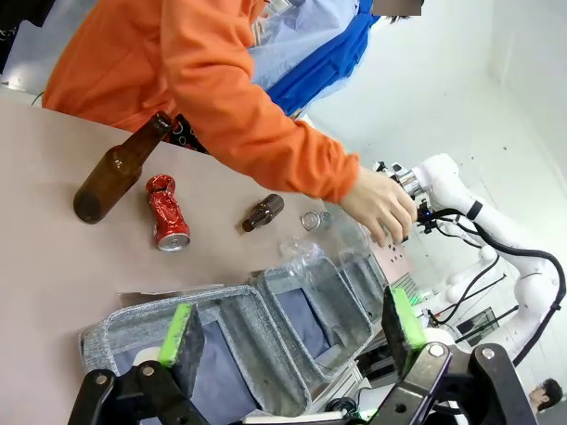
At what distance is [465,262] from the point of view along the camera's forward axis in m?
3.167

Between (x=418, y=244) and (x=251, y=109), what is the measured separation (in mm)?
3444

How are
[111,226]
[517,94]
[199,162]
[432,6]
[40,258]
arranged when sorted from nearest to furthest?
1. [40,258]
2. [111,226]
3. [199,162]
4. [432,6]
5. [517,94]

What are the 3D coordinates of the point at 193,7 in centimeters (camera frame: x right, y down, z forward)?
(-11.8, -27.0, 37.7)

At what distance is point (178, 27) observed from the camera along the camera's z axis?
0.378m

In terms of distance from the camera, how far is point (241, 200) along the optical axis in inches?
31.45

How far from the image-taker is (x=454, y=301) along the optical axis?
74.30 inches

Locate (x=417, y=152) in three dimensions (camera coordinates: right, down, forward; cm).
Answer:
(149.0, -66.8, 352.4)

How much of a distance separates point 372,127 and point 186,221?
3.191 meters

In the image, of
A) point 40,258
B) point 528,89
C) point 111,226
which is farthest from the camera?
point 528,89

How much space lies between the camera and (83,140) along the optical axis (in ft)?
1.557

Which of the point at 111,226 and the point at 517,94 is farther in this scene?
the point at 517,94

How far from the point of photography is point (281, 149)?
0.423 m

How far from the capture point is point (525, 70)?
2244 millimetres

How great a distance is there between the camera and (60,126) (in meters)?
0.446

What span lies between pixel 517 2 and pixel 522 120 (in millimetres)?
1604

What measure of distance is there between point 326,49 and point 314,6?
0.546ft

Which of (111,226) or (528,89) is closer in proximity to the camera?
(111,226)

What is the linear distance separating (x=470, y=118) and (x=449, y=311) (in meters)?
2.287

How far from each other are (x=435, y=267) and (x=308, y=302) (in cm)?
301.9

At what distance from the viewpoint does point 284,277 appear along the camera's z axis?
702 millimetres

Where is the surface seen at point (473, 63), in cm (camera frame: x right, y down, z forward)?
(188.7, -147.7, 274.5)
